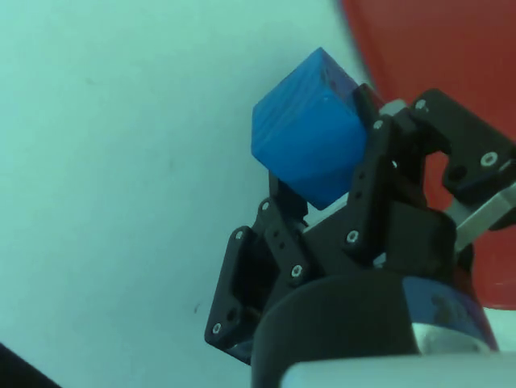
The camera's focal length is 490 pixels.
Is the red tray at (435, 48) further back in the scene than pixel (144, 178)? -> No.
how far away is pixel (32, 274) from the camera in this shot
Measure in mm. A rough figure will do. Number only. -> 472
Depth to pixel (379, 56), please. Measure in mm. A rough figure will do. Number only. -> 318
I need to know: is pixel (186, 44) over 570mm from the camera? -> No.
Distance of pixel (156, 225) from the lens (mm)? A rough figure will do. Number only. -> 426
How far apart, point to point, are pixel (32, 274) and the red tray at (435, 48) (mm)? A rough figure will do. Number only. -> 400
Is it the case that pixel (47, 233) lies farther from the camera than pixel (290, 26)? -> Yes.
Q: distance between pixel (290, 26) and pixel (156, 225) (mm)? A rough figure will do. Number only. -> 205
